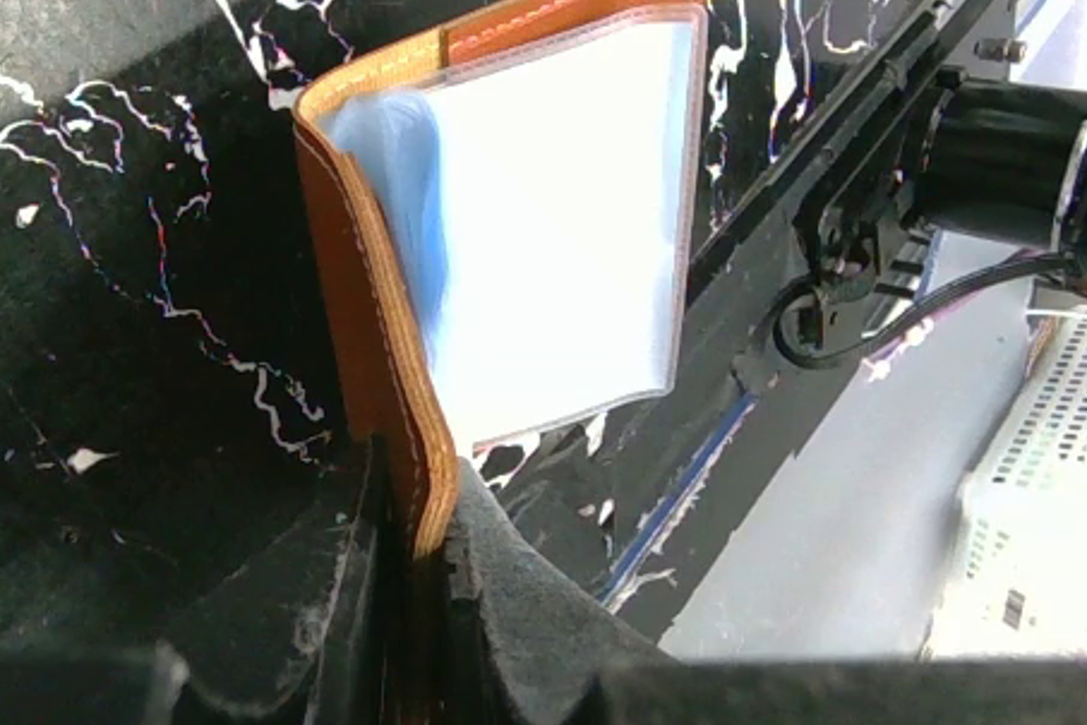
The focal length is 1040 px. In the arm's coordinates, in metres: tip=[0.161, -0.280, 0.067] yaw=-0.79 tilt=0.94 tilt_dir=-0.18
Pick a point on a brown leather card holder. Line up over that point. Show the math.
Brown leather card holder: pixel (361, 303)
Spot straight below the gripper: (183, 364)
Gap right in the image ≈ -0.002 m
Gap up in the image ≈ 0.023 m
Image right, in the arm's axes = (cos(yaw), sin(yaw)) = (cos(-0.79), sin(-0.79)) = (0.704, -0.710)
Image up, in the arm's axes = (-sin(yaw), cos(yaw)) = (0.710, 0.704)
Move = gap right · image right + gap up · image up = -0.002 · (0.704, -0.710) + 0.023 · (0.710, 0.704) = (0.015, 0.018) m
New position = tip + move = (0.161, -0.280) + (0.015, 0.018) = (0.176, -0.262) m
Distance to move = √(0.015² + 0.018²) = 0.023 m
Lined up before the move (within 0.02 m)? 0.023 ≥ 0.02, so no
